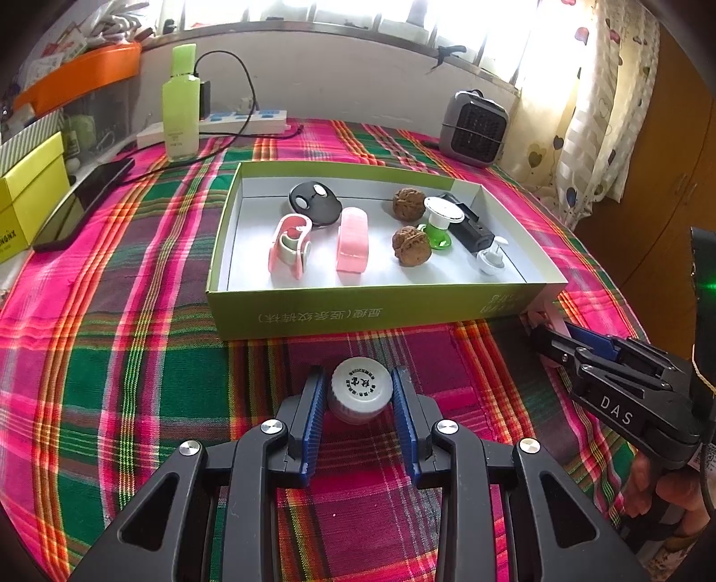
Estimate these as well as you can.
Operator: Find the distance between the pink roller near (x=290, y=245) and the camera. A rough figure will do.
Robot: 16 centimeters
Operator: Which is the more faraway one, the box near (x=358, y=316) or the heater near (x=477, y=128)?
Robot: The heater
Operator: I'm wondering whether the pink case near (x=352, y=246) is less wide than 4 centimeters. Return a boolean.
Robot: True
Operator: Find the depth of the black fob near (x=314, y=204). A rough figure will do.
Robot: 19 centimeters
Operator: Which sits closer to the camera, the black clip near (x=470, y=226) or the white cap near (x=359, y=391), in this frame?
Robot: The white cap
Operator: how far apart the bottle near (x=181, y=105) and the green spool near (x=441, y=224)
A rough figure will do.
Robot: 31 centimeters
